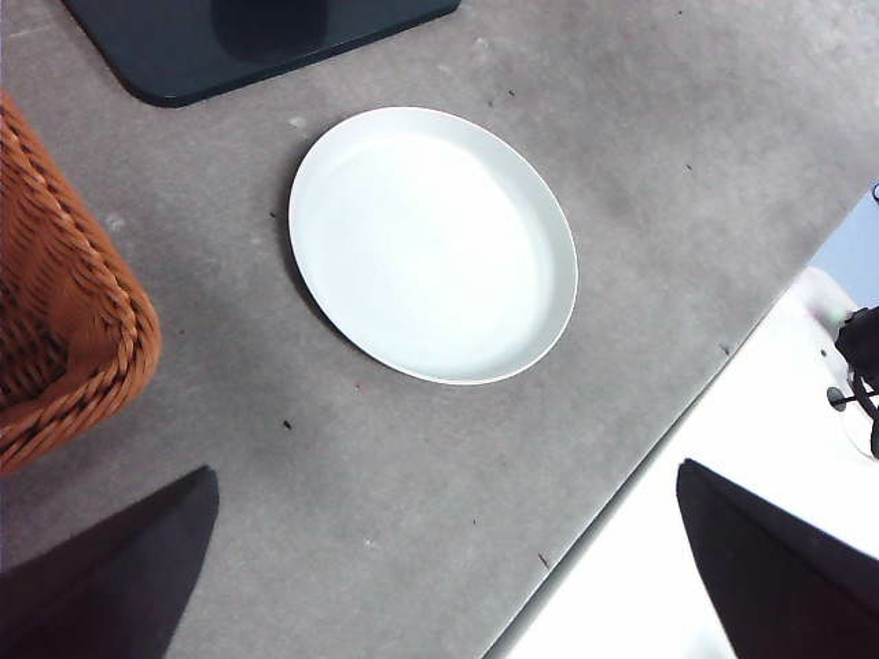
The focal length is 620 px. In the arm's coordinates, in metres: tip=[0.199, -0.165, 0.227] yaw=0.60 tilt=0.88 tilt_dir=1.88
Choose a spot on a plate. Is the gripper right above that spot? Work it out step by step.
Plate: pixel (431, 239)
Going straight down, the gripper lands at: (309, 581)
Gap right in the picture ≈ 0.054 m
Gap up in the picture ≈ 0.201 m
Picture right, in the arm's axes = (cos(yaw), sin(yaw)) = (cos(0.60), sin(0.60)) = (0.825, 0.565)
Picture up, in the arm's axes = (-sin(yaw), cos(yaw)) = (-0.565, 0.825)
Move = gap right × picture right + gap up × picture up = 0.054 × (0.825, 0.565) + 0.201 × (-0.565, 0.825) = (-0.069, 0.196) m
New position = tip + move = (0.199, -0.165) + (-0.069, 0.196) = (0.130, 0.031) m
Length of the move = √((-0.069)² + 0.196²) = 0.208 m
Lined up (within 0.02 m)? 0.208 ≥ 0.02, so no
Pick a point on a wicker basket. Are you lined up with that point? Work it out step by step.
Wicker basket: pixel (80, 339)
Going straight down, the gripper lands at: (309, 581)
Gap right in the picture ≈ -0.112 m
Gap up in the picture ≈ 0.088 m
Picture right, in the arm's axes = (cos(yaw), sin(yaw)) = (cos(0.60), sin(0.60)) = (0.825, 0.565)
Picture up, in the arm's axes = (-sin(yaw), cos(yaw)) = (-0.565, 0.825)
Move = gap right × picture right + gap up × picture up = -0.112 × (0.825, 0.565) + 0.088 × (-0.565, 0.825) = (-0.142, 0.009) m
New position = tip + move = (0.199, -0.165) + (-0.142, 0.009) = (0.057, -0.156) m
Length of the move = √((-0.142)² + 0.009²) = 0.142 m
Lined up (within 0.02 m)? 0.142 ≥ 0.02, so no
